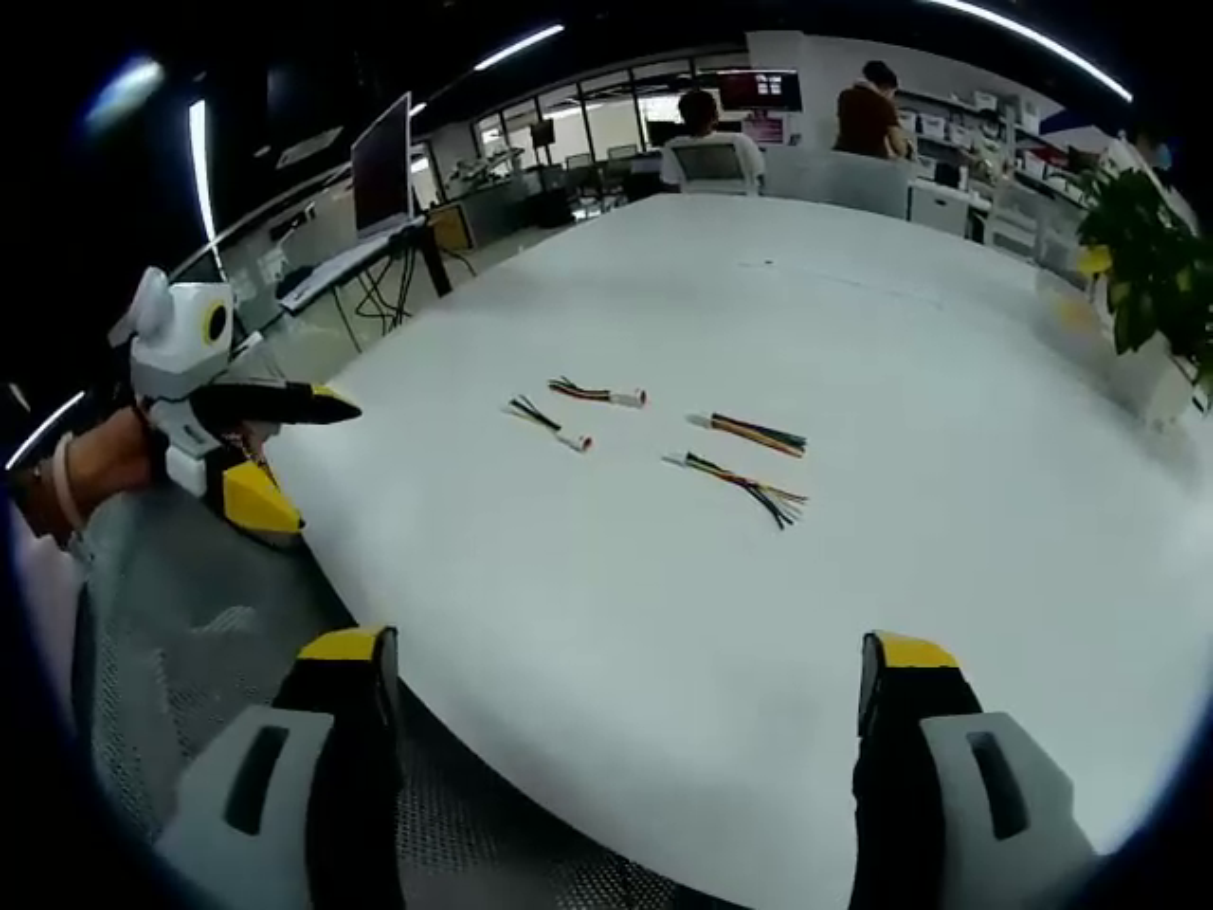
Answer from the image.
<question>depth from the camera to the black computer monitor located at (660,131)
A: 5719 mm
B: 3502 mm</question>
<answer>B</answer>
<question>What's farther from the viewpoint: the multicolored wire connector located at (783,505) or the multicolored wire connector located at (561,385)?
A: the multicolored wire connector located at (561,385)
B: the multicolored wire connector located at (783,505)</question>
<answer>A</answer>
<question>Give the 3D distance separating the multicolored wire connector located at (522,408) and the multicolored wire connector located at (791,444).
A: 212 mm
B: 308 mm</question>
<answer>A</answer>
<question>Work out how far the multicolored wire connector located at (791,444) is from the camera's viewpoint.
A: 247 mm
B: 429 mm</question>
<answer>A</answer>
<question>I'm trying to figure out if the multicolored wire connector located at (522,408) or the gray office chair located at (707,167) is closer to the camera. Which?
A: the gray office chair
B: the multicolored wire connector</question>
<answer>B</answer>
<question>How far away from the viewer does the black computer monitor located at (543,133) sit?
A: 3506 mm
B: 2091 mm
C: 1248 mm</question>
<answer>A</answer>
